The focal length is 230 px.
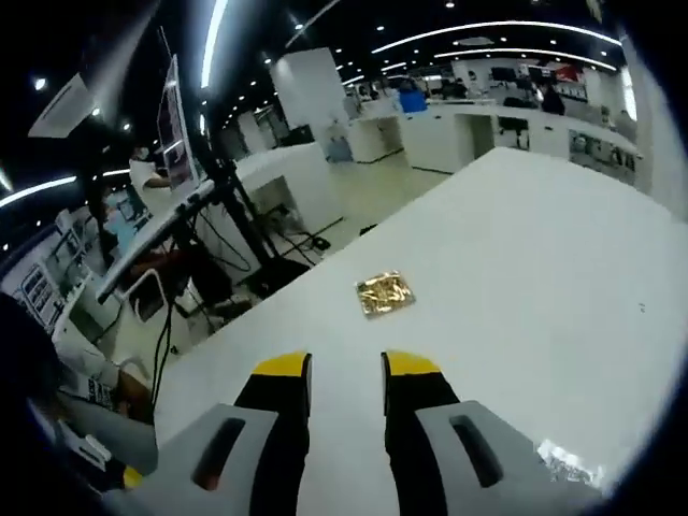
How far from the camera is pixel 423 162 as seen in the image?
253.7 cm

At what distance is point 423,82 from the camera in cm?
434.9

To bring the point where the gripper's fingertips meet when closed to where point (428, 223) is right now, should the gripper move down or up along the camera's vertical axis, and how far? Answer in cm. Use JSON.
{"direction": "up", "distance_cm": 11.0}

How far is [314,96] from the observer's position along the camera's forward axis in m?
3.570

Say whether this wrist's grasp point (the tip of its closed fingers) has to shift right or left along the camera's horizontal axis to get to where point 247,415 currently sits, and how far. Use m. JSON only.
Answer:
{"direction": "left", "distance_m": 0.044}

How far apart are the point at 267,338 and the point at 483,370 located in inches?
10.05

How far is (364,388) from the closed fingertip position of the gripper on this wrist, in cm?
9.7

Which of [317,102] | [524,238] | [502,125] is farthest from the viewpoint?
[317,102]

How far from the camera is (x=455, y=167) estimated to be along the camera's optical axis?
219.8cm

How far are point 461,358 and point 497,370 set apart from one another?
4.0 cm

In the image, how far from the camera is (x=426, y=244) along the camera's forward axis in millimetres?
334

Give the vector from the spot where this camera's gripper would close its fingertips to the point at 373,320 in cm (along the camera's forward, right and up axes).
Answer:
(12.6, 2.0, -2.2)

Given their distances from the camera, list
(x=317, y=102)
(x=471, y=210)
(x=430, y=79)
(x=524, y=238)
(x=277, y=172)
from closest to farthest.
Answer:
(x=524, y=238) → (x=471, y=210) → (x=277, y=172) → (x=317, y=102) → (x=430, y=79)

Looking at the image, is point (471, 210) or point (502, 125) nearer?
point (471, 210)

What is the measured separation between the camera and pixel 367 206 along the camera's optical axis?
2.193 m

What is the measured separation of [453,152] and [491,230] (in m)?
2.275

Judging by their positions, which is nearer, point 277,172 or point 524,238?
point 524,238

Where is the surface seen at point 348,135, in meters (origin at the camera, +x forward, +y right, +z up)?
(3.274, 0.041, 1.880)

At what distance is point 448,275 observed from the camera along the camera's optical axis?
0.272 meters

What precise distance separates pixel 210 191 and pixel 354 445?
366 millimetres

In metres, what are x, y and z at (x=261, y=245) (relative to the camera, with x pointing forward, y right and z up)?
(0.584, -0.228, 0.023)

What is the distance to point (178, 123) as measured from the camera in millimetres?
232

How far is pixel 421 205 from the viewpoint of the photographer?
42.9cm

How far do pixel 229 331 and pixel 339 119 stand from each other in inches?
167.95

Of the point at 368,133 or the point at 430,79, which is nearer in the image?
the point at 368,133

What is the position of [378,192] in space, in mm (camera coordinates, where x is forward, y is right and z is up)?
(2390, 354, 664)

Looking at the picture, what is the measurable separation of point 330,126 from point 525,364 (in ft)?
14.720
